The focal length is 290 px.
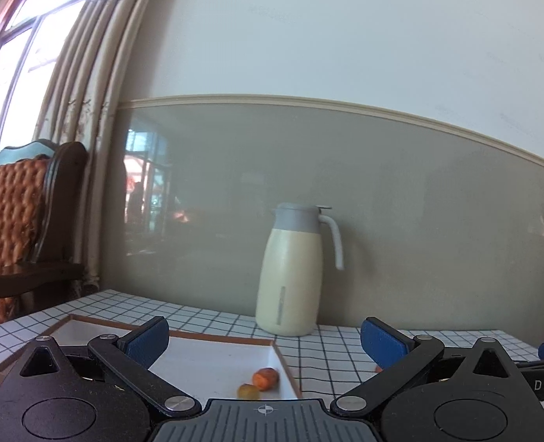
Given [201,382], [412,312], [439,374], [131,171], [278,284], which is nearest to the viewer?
[439,374]

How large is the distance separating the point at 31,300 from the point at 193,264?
442mm

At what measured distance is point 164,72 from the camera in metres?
0.806

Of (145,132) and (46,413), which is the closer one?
(46,413)

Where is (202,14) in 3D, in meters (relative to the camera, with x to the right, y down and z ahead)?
(-0.233, -0.722, 0.809)

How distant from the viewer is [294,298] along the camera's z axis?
22.41 inches

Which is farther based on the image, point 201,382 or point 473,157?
point 473,157

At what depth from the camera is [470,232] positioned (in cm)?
69.0

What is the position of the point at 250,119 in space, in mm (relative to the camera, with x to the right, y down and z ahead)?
(-56, -273, 753)

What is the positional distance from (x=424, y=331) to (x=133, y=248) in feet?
2.677

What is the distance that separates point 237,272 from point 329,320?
267mm

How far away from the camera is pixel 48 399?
0.045 meters

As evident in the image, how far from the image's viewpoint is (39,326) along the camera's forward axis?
0.377 m

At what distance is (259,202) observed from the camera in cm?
73.9

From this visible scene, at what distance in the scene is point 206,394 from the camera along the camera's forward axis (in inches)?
12.23

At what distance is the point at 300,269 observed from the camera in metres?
0.578

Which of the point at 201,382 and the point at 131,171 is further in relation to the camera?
the point at 131,171

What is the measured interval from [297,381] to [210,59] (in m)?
0.872

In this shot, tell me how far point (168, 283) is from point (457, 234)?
0.804m

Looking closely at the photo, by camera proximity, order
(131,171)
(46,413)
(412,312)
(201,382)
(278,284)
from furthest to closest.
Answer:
(131,171) > (412,312) > (278,284) > (201,382) > (46,413)

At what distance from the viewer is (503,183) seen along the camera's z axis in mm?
687

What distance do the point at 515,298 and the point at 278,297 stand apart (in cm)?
76.6

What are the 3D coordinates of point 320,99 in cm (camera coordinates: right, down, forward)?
(13.2, -33.0, 73.9)
